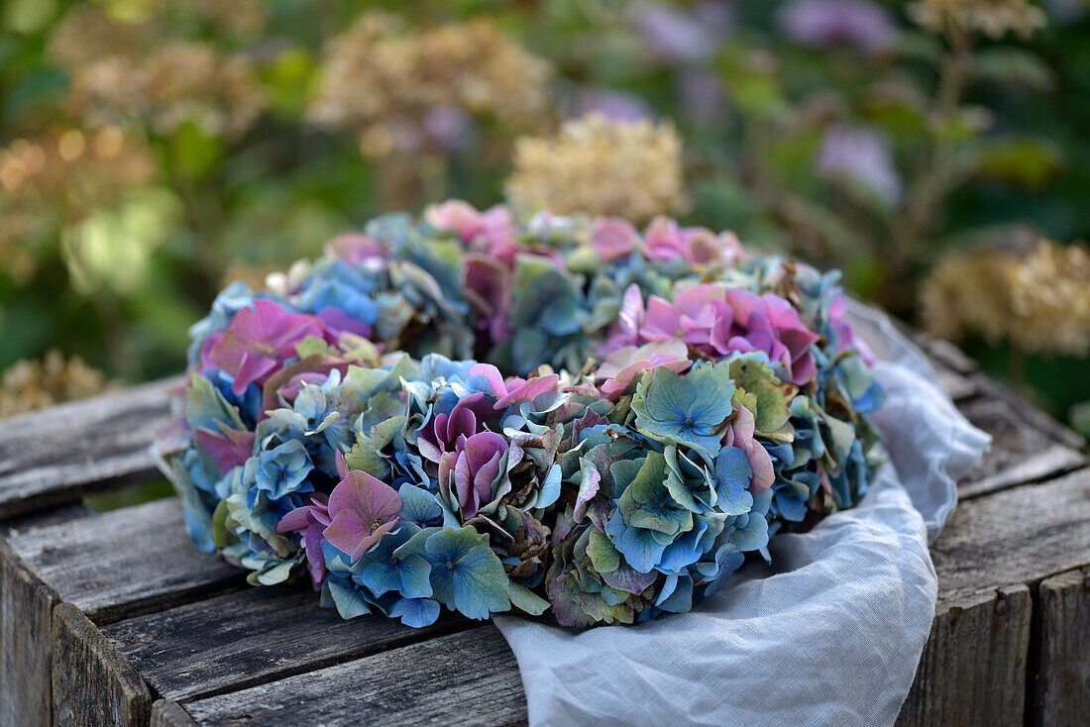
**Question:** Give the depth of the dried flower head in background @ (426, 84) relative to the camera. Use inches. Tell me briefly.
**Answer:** The z-distance from the camera to the dried flower head in background @ (426, 84) is 45.2 inches.

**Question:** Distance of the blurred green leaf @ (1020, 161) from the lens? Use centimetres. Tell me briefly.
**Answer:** The distance between the lens and the blurred green leaf @ (1020, 161) is 122.3 centimetres.

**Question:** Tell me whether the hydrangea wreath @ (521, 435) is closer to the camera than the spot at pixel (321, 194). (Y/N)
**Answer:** Y

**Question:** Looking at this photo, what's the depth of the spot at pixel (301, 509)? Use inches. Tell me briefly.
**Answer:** From where the picture was taken, the spot at pixel (301, 509) is about 27.9 inches away.

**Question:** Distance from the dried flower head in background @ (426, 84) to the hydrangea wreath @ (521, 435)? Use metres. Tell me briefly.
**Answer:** From the hydrangea wreath @ (521, 435) to the dried flower head in background @ (426, 84) it is 0.514 metres.

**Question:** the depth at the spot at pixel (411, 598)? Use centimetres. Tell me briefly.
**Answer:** The distance between the lens and the spot at pixel (411, 598) is 70.8 centimetres.

